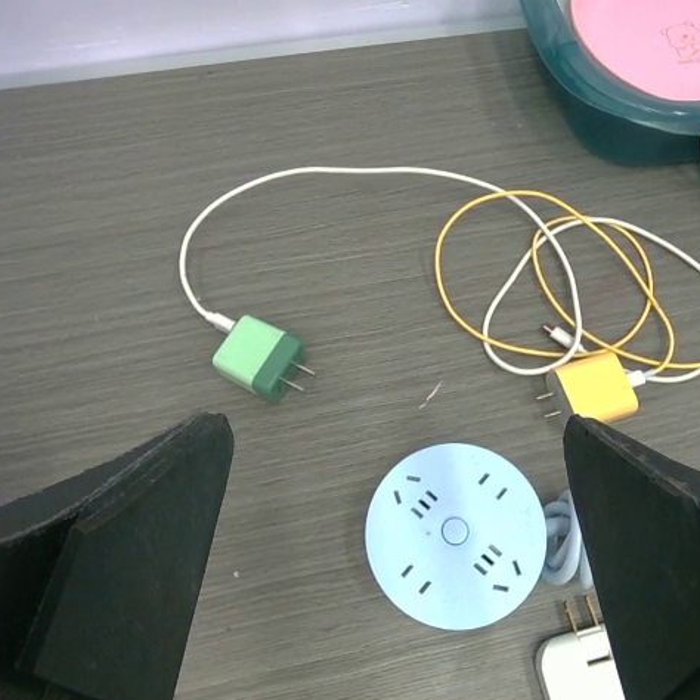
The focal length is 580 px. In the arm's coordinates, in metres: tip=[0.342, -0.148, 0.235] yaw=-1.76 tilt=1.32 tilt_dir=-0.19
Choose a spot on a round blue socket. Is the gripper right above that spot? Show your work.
Round blue socket: pixel (457, 527)
Spot straight below the gripper: (393, 537)
Offset right in the image ≈ 0.036 m
Offset up in the image ≈ 0.005 m
Image right, in the arm's axes = (cos(yaw), sin(yaw)) = (cos(-1.76), sin(-1.76)) = (-0.188, -0.982)
Image up, in the arm's axes = (-sin(yaw), cos(yaw)) = (0.982, -0.188)
Move = offset right · image right + offset up · image up = 0.036 · (-0.188, -0.982) + 0.005 · (0.982, -0.188) = (-0.002, -0.036) m
Goal = tip + move = (0.342, -0.148) + (-0.002, -0.036) = (0.340, -0.184) m
Length of the move = √((-0.002)² + (-0.036)²) = 0.036 m
Lined up (within 0.02 m)? 0.036 ≥ 0.02, so no
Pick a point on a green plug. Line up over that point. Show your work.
Green plug: pixel (259, 358)
Spot straight below the gripper: (393, 537)
Offset right in the image ≈ -0.084 m
Offset up in the image ≈ 0.107 m
Image right, in the arm's axes = (cos(yaw), sin(yaw)) = (cos(-1.76), sin(-1.76)) = (-0.188, -0.982)
Image up, in the arm's axes = (-sin(yaw), cos(yaw)) = (0.982, -0.188)
Move = offset right · image right + offset up · image up = -0.084 · (-0.188, -0.982) + 0.107 · (0.982, -0.188) = (0.121, 0.062) m
Goal = tip + move = (0.342, -0.148) + (0.121, 0.062) = (0.463, -0.086) m
Length of the move = √(0.121² + 0.062²) = 0.136 m
Lined up already (within 0.02 m)? 0.136 ≥ 0.02, so no
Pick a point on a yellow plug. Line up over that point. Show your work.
Yellow plug: pixel (591, 387)
Spot straight below the gripper: (393, 537)
Offset right in the image ≈ 0.121 m
Offset up in the image ≈ 0.089 m
Image right, in the arm's axes = (cos(yaw), sin(yaw)) = (cos(-1.76), sin(-1.76)) = (-0.188, -0.982)
Image up, in the arm's axes = (-sin(yaw), cos(yaw)) = (0.982, -0.188)
Move = offset right · image right + offset up · image up = 0.121 · (-0.188, -0.982) + 0.089 · (0.982, -0.188) = (0.065, -0.136) m
Goal = tip + move = (0.342, -0.148) + (0.065, -0.136) = (0.407, -0.284) m
Length of the move = √(0.065² + (-0.136)²) = 0.151 m
Lined up already (within 0.02 m)? 0.151 ≥ 0.02, so no
